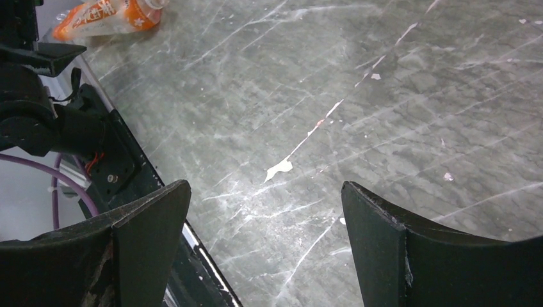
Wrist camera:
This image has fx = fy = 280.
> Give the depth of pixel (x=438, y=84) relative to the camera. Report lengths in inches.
9.7 inches
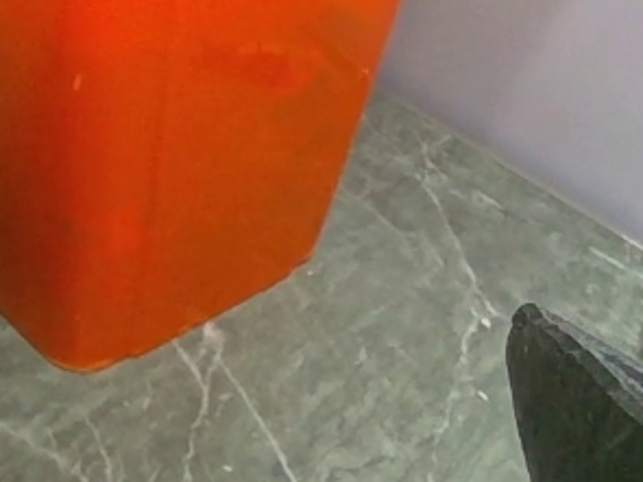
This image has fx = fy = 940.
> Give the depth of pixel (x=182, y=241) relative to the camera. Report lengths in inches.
22.0 inches
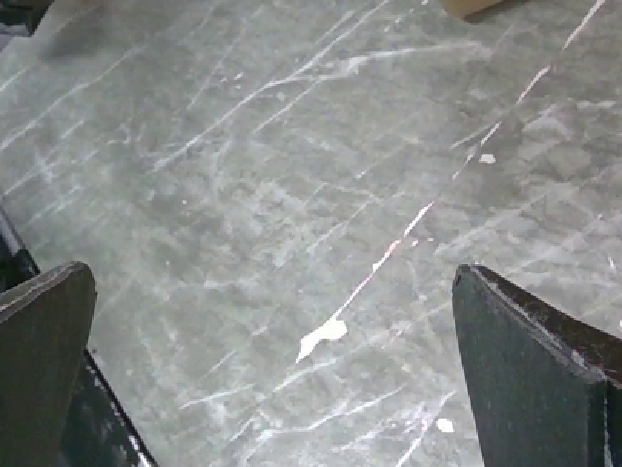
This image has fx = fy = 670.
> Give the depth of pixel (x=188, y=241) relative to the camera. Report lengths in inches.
17.6 inches
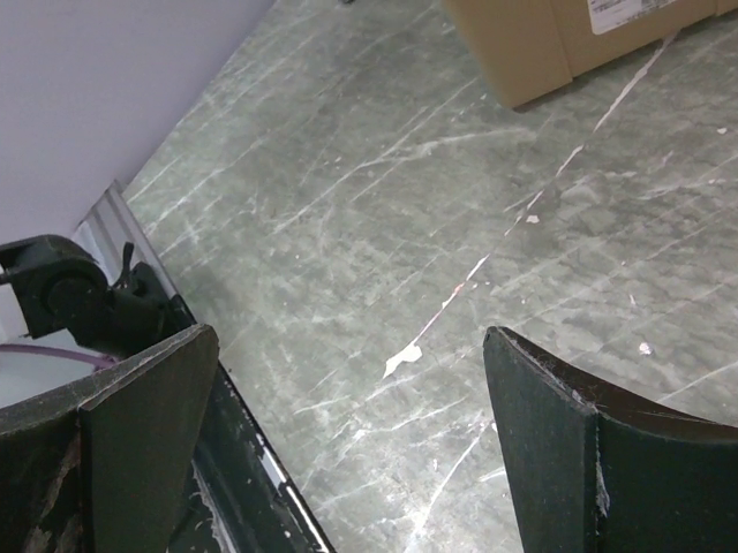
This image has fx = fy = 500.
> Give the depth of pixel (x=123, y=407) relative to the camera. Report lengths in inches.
3.7 inches
